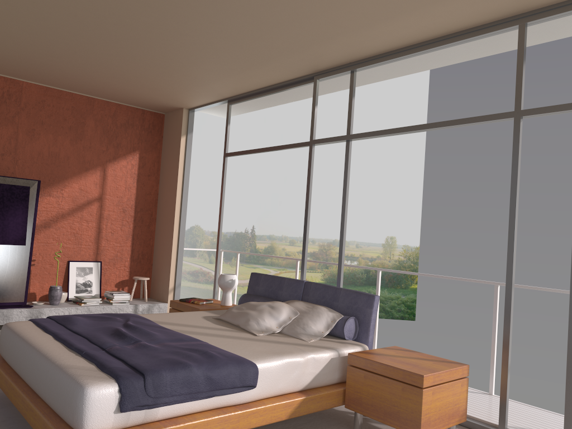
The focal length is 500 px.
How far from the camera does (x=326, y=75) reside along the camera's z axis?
5260 millimetres

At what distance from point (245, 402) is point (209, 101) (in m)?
4.77

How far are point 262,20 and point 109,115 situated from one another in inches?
152

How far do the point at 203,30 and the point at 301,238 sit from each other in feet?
65.8

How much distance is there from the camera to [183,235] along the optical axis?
24.1ft

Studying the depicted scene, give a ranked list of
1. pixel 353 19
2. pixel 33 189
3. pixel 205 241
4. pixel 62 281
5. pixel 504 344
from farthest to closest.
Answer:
pixel 205 241 > pixel 62 281 > pixel 33 189 > pixel 353 19 > pixel 504 344

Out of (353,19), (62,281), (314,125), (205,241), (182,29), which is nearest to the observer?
(353,19)

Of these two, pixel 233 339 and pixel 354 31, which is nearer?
pixel 233 339

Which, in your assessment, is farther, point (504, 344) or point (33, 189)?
point (33, 189)

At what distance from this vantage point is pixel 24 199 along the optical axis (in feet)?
20.0

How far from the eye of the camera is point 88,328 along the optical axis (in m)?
3.61

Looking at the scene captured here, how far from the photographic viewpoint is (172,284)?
286 inches

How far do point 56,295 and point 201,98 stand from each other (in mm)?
3196

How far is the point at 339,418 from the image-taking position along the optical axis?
381 cm

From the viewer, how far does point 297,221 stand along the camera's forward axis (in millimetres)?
24288

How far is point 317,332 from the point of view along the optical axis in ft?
12.9

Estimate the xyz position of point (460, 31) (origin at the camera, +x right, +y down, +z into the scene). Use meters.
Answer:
(1.44, -1.52, 4.09)

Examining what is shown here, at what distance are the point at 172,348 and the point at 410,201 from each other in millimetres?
22484

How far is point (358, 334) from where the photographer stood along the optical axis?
13.3ft

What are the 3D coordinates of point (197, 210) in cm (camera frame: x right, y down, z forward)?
(-432, -20, 2416)

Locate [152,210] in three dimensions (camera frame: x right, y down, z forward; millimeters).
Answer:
(-2070, -56, 7663)

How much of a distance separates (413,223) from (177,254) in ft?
62.0
